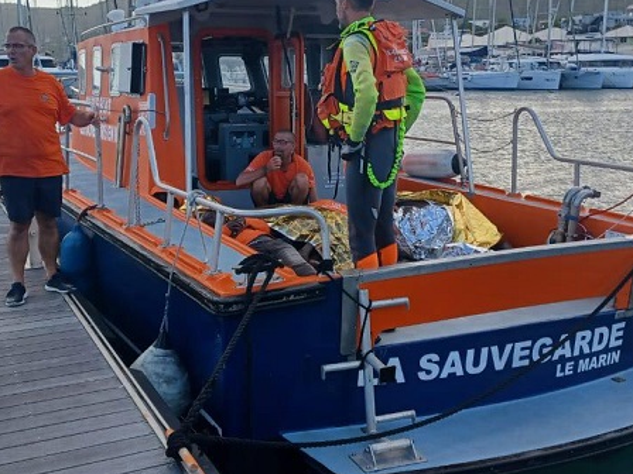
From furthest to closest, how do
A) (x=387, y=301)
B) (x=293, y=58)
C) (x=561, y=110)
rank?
1. (x=561, y=110)
2. (x=293, y=58)
3. (x=387, y=301)

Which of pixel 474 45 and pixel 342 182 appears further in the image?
pixel 474 45

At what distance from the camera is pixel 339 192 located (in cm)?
683

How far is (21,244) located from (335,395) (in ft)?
9.10

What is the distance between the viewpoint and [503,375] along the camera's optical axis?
456 cm

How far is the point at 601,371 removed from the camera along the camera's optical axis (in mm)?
4978

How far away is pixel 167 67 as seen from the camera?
5.93m

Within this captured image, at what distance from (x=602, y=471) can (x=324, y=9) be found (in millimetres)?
3789

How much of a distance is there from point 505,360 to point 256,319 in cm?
155

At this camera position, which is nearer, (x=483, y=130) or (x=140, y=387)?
(x=140, y=387)

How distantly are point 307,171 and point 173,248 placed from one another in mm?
1677

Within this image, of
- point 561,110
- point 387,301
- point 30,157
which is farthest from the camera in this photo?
point 561,110

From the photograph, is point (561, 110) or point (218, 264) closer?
point (218, 264)

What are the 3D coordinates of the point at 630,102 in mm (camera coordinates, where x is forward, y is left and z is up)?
(43326, -16823, 7178)

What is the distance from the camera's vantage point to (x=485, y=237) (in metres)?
5.58

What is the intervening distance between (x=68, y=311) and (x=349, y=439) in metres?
2.68

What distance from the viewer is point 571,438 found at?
4.30m

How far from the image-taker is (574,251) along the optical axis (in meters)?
4.55

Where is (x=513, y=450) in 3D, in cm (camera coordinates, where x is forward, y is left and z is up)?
(414, -104, -113)

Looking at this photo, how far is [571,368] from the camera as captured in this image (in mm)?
4805

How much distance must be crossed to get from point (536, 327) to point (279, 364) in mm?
1566

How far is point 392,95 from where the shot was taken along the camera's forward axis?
13.9ft

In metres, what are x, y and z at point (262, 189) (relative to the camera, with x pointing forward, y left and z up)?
(5.97, 0.41, 0.35)
